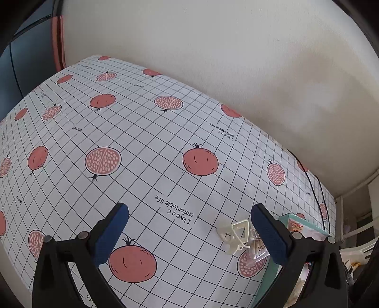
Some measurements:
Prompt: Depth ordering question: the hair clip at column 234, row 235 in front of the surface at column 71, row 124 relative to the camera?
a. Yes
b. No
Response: a.

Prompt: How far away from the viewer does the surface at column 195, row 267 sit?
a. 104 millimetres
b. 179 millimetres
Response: b.

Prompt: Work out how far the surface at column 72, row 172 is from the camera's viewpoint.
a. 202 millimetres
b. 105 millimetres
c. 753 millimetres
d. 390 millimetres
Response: a.

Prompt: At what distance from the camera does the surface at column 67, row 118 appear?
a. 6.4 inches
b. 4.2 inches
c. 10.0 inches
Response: c.

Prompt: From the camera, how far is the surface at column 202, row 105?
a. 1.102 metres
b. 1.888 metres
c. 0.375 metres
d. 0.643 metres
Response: c.

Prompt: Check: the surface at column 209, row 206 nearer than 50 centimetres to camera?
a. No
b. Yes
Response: b.

